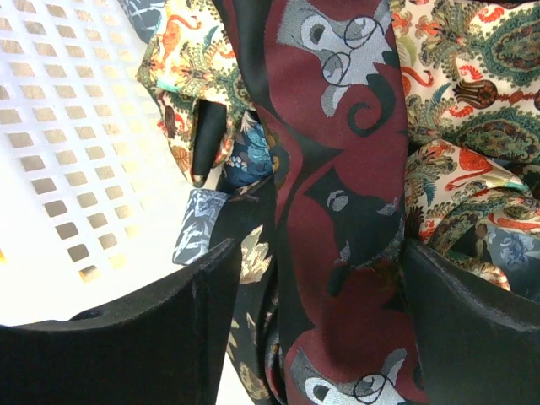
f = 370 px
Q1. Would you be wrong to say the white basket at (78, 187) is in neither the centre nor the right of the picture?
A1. No

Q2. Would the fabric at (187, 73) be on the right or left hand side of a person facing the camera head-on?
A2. Right

